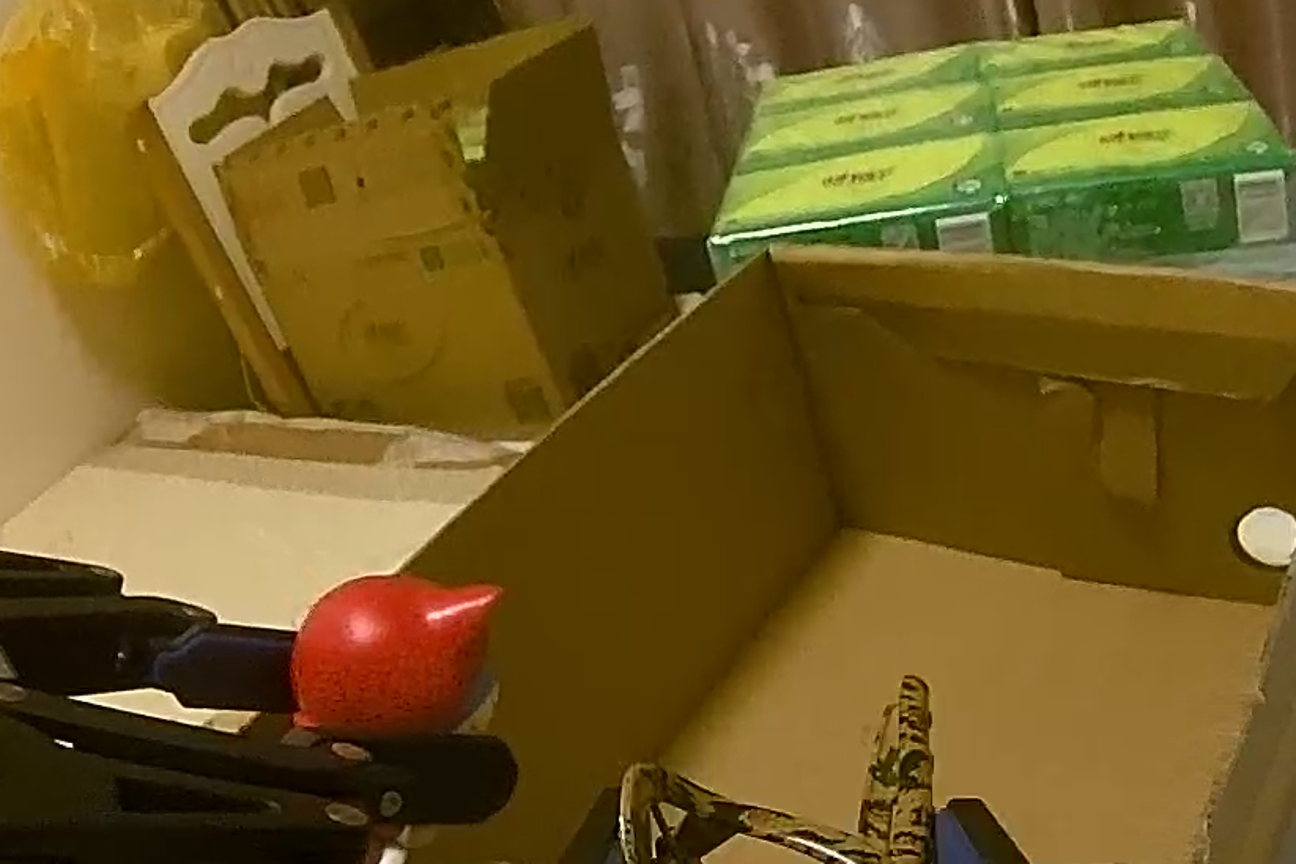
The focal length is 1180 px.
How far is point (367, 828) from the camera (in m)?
0.174
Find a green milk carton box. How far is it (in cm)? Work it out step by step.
Position in the image: (931, 194)
Endpoints: (716, 219), (1006, 190)
Size in pixels = sqrt((1006 - 716)^2 + (219 - 190)^2) = 291 px
True size ≈ 13.2 cm
Distance from the camera = focal length * true size / size in pixels = 1180 * 13.2 / 291 = 53.5 cm
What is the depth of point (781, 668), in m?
0.428
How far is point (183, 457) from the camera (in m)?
1.380
